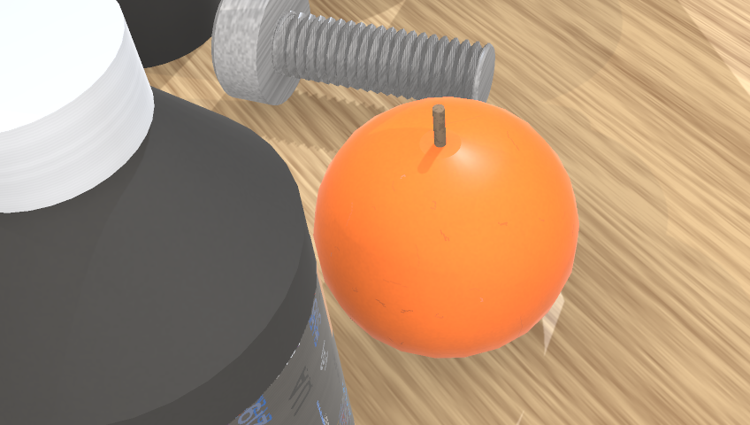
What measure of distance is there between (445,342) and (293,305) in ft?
0.224

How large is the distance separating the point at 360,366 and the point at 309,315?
0.084 metres

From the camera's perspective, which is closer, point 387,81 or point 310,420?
point 310,420

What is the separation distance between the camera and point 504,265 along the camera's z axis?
0.611ft

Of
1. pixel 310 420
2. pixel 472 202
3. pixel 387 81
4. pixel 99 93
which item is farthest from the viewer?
pixel 387 81

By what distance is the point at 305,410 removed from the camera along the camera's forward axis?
152 millimetres

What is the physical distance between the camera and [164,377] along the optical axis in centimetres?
12.1

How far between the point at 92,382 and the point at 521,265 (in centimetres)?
9.7

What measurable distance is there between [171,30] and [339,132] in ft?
0.222

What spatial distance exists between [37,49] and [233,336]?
0.147 feet

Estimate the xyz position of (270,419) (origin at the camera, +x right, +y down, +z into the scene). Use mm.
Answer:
(-16, 32, 141)

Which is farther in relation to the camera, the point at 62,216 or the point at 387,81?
the point at 387,81

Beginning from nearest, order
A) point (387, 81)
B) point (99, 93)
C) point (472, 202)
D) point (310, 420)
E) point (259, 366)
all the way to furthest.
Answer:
point (99, 93) < point (259, 366) < point (310, 420) < point (472, 202) < point (387, 81)

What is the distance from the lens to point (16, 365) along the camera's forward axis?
0.390 ft

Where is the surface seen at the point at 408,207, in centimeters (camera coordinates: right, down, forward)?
(0.7, -0.1, 18.6)

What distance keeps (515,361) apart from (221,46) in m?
0.122

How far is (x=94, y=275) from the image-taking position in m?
0.116

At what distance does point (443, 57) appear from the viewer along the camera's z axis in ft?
0.839

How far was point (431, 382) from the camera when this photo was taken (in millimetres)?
220

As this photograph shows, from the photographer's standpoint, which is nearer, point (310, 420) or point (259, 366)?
point (259, 366)

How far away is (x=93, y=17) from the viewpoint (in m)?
0.113

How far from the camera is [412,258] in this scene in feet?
0.609

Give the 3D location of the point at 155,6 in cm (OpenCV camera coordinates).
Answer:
(-6.9, -6.4, 28.5)
